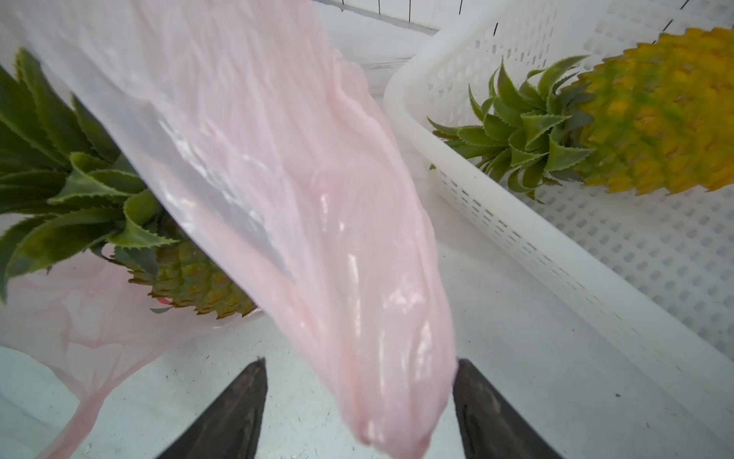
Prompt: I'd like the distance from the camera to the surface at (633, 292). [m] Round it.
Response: 0.11

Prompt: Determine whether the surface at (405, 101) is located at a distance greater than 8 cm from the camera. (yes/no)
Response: yes

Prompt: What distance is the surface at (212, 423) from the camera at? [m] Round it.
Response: 0.07

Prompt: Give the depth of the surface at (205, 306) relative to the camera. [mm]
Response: 182

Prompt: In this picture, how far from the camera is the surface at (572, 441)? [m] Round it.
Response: 0.17

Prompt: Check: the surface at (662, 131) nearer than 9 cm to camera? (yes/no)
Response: no

